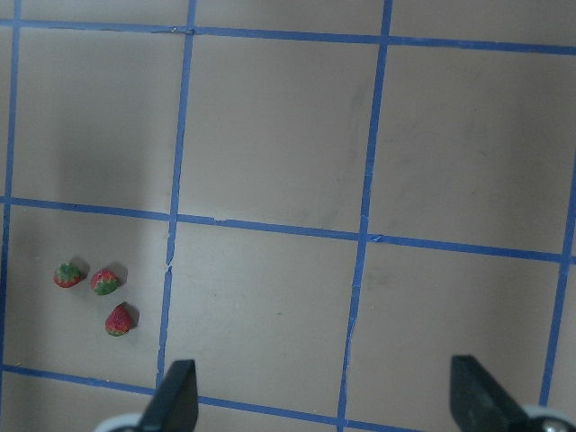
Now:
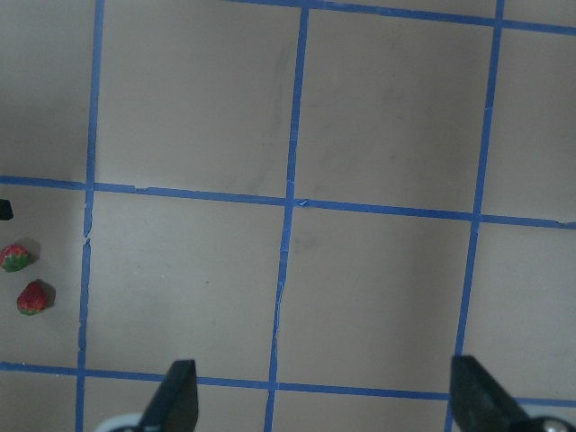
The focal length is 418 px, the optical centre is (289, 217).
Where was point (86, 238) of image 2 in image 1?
[168, 266]
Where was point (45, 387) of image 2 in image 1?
[126, 404]
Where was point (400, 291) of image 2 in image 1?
[479, 333]
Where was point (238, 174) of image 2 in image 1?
[313, 208]
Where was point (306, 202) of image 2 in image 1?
[380, 237]
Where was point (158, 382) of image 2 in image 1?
[229, 409]
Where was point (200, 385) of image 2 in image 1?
[268, 414]
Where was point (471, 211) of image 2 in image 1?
[559, 252]
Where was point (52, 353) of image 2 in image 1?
[134, 372]
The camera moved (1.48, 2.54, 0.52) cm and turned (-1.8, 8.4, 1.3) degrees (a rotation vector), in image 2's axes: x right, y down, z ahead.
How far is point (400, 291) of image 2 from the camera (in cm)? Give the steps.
Same point in image 1: (479, 333)
Lens distortion: small
Corrected for the turn = (479, 333) rotated by (1.8, -8.4, -1.3) degrees = (410, 310)
Shift in y = 310 - 291 = 19 px
Pixels from centre = 310 - 217 = 93 px
Depth = (focal length · move down - pixels from centre · move ahead) / shift = (418 · 2.54 - 93 · 0.52) / 19 = (1061.72 - 48.36) / 19 = 1013.36 / 19 = 53.3 cm
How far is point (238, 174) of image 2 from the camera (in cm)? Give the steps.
Same point in image 1: (313, 208)
Lens distortion: small
Corrected for the turn = (313, 208) rotated by (1.8, -8.4, -1.3) degrees = (251, 195)
Shift in y = 195 - 174 = 21 px
Pixels from centre = 195 - 217 = -22 px
Depth = (focal length · move down - pixels from centre · move ahead) / shift = (418 · 2.54 - (-22) · 0.52) / 21 = (1061.72 - (-11.44)) / 21 = 1073.16 / 21 = 51.1 cm
